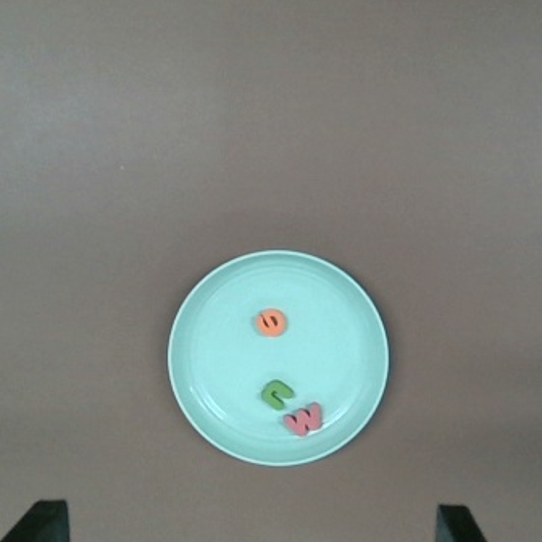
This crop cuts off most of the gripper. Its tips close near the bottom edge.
gripper to the blue plate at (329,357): go left or go right?
Right.
What's the distance to the blue plate from the camera position, in centimetres?
About 57.9 centimeters.
